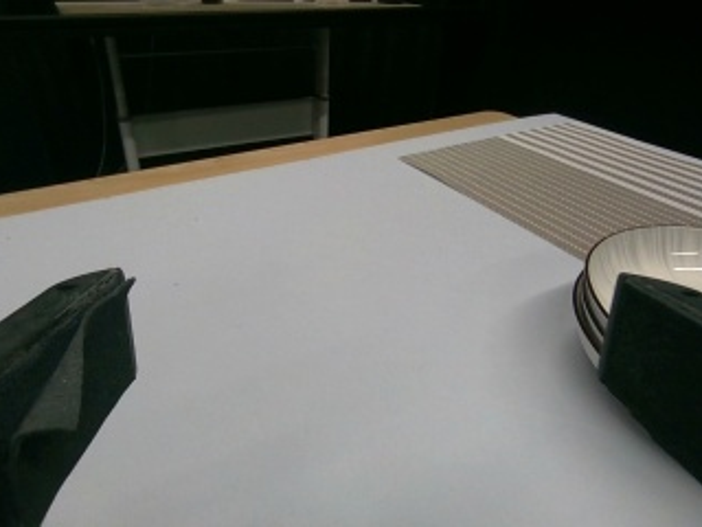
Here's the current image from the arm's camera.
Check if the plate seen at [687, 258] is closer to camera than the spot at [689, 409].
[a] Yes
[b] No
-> b
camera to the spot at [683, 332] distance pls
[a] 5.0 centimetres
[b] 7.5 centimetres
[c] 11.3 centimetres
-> b
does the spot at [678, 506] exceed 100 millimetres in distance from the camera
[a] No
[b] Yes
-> b
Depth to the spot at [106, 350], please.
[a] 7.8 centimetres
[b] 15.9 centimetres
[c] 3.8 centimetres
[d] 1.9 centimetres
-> a
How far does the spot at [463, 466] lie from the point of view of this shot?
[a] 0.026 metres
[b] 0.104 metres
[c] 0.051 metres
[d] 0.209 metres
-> d
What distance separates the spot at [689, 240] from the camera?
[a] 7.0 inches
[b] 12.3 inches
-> b
